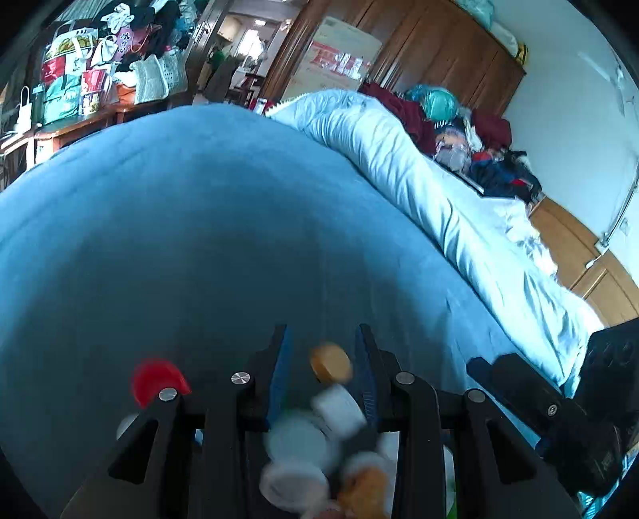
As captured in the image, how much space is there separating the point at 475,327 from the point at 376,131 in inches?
24.55

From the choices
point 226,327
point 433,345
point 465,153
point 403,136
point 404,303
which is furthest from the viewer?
point 465,153

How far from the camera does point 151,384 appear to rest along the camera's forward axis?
91 mm

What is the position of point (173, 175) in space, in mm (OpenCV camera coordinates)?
(-188, -121, 257)

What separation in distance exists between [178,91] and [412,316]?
1.756 meters

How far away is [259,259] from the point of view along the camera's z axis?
0.736 feet

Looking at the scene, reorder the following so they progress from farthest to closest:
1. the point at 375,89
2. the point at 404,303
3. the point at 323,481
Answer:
the point at 375,89 → the point at 404,303 → the point at 323,481

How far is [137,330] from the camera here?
11.8cm

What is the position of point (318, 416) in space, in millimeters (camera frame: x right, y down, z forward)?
(-1, 83, 121)

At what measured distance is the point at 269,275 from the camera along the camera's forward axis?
215 millimetres

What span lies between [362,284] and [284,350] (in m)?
0.185

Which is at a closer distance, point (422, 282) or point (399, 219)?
point (422, 282)

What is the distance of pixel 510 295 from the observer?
0.440m

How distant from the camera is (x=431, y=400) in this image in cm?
6.4

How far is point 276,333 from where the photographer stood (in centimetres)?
11.0

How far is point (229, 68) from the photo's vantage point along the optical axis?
239.6 centimetres

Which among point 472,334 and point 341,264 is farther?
point 472,334

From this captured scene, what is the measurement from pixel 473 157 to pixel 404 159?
1163 millimetres

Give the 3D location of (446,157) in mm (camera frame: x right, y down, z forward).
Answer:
(853, -762, 1379)

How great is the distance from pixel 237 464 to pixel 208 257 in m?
0.179

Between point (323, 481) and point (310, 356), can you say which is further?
point (310, 356)

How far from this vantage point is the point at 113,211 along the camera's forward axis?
0.169 meters

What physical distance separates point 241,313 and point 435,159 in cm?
173.2
